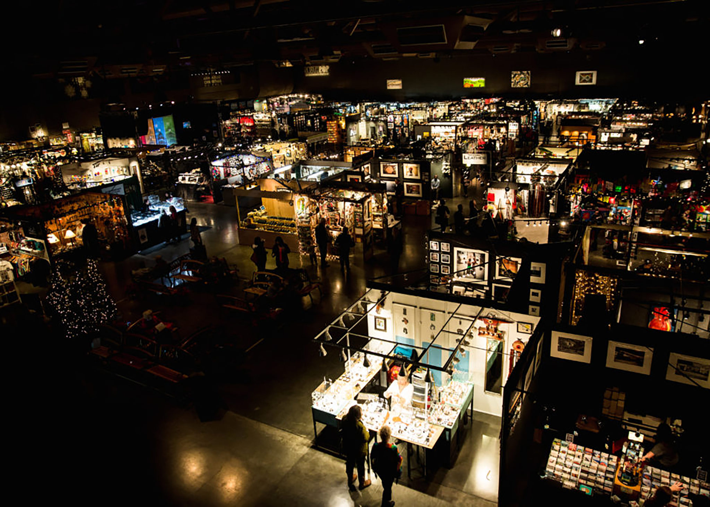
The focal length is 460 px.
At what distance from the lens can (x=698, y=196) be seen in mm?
11070

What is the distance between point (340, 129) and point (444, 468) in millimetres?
21516

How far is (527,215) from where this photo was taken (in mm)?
12586

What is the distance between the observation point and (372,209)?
13242 mm

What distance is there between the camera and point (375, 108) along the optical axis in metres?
28.0

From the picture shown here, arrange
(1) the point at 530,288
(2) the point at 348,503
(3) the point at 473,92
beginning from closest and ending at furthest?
(2) the point at 348,503
(1) the point at 530,288
(3) the point at 473,92

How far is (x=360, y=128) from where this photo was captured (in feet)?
83.6

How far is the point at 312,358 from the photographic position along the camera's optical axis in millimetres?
8148

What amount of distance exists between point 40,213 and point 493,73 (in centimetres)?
2478

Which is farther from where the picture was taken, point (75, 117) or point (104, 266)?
point (75, 117)

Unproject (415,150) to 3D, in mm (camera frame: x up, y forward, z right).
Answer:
(3774, 16969, 2205)

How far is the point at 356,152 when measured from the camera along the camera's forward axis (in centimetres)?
1950

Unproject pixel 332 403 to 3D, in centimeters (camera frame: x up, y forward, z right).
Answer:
(-203, 625, -30)

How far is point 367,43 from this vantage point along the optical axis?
8312 mm

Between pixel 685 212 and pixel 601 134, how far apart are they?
692 centimetres

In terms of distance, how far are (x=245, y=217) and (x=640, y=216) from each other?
423 inches

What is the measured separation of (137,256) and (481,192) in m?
12.0

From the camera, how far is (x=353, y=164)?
52.2 ft

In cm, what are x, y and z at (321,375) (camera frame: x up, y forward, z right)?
(-203, 770, -56)

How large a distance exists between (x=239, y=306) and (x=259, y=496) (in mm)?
4761

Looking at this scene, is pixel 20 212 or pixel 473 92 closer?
pixel 20 212

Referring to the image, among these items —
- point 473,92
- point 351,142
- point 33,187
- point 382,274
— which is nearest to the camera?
point 382,274

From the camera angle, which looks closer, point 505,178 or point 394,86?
point 505,178
